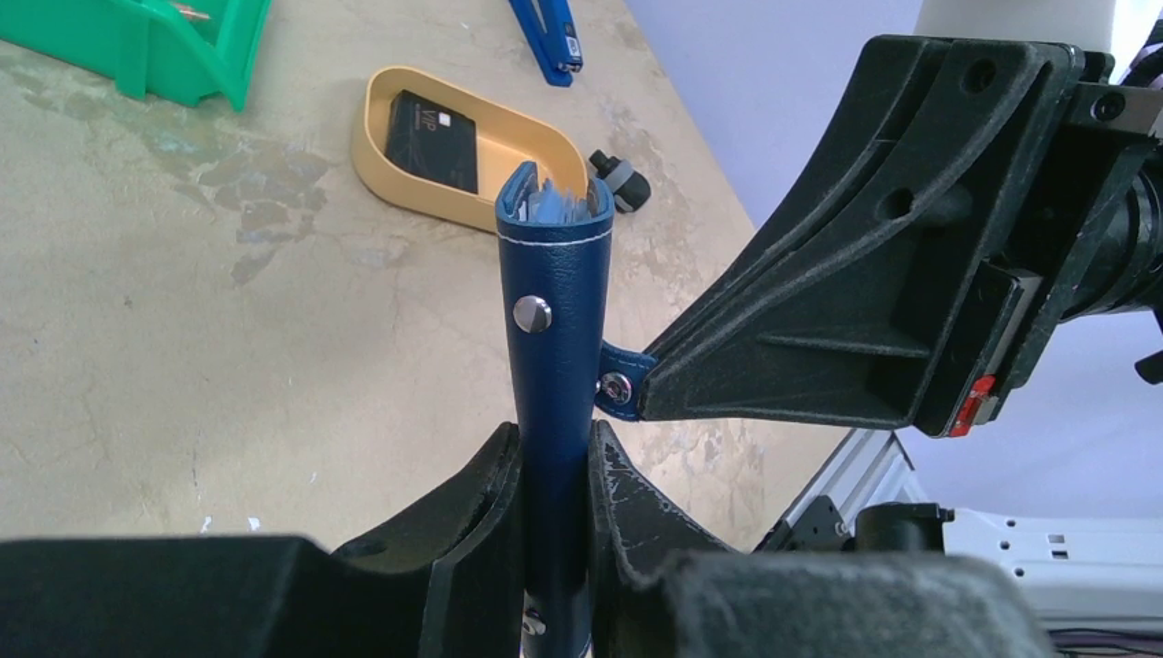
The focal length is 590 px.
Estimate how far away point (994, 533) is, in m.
0.407
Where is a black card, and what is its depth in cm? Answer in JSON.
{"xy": [429, 150], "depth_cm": 43.9}
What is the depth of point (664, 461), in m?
0.505
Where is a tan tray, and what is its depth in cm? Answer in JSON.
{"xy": [514, 137], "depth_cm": 51.1}
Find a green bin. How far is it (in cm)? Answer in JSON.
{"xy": [180, 58], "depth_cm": 33.2}
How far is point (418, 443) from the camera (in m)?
0.383
